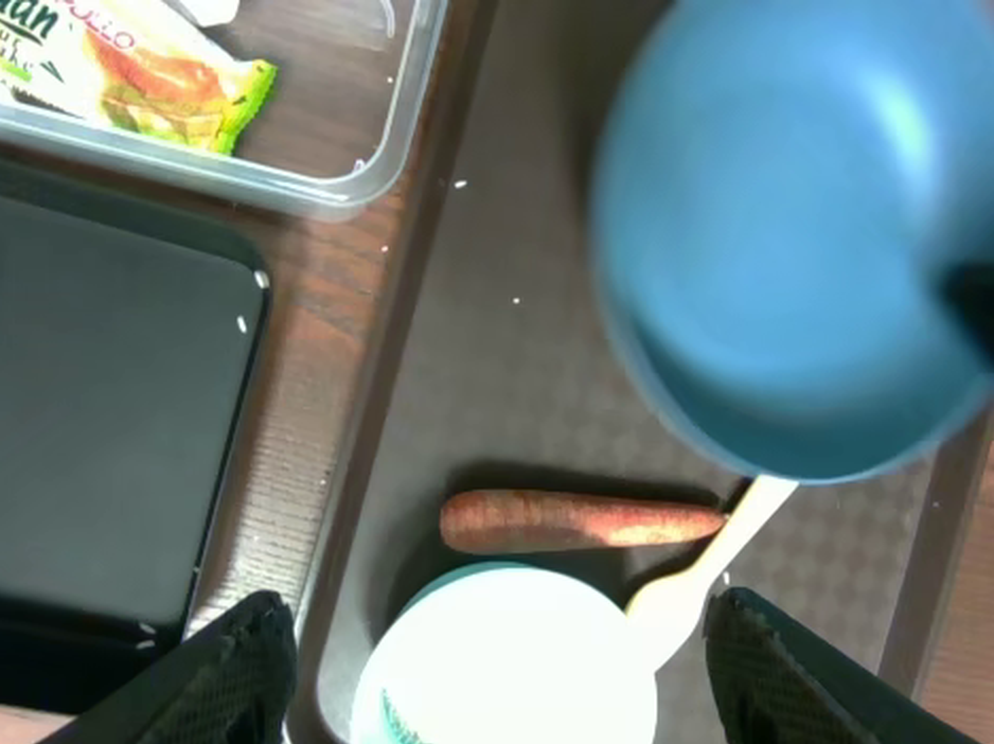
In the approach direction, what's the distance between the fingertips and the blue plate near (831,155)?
9in
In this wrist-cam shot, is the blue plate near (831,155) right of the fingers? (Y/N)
Y
